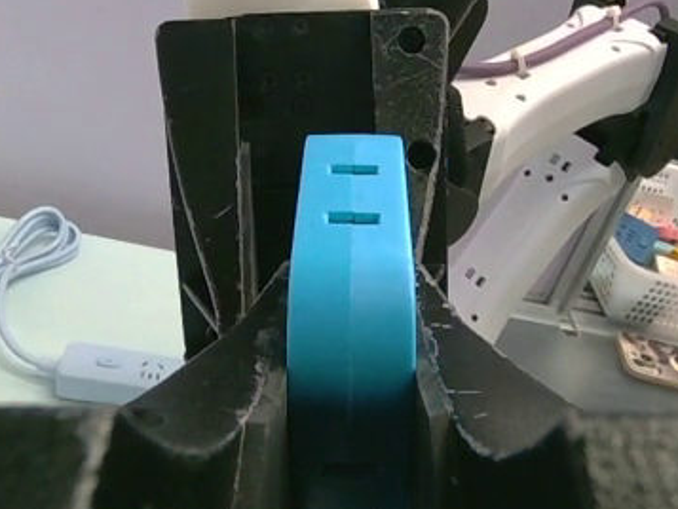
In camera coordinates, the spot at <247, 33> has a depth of 208 mm.
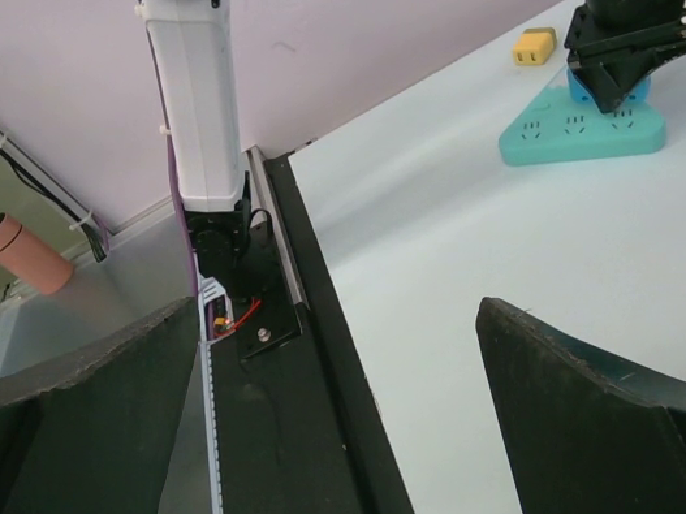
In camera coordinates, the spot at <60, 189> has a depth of 861 mm.
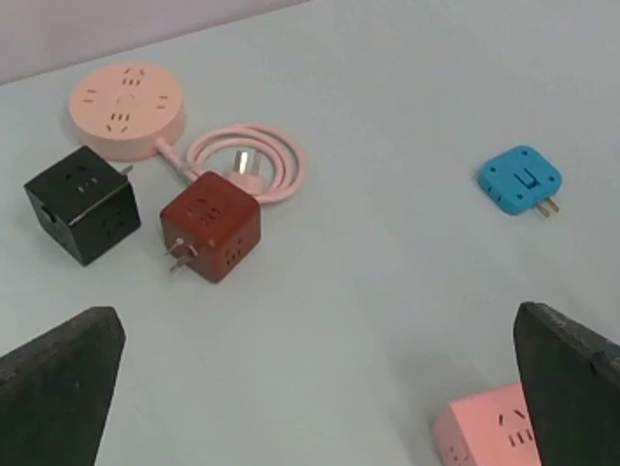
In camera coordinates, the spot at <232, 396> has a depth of 490 mm.
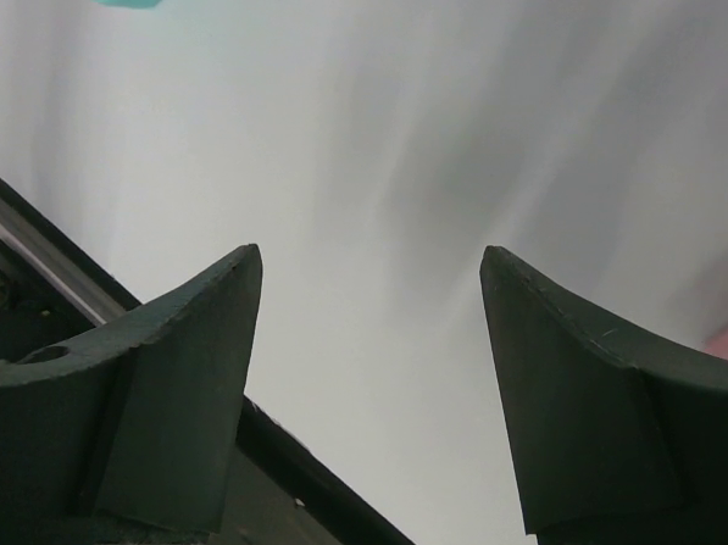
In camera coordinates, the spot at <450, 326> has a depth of 224 mm.
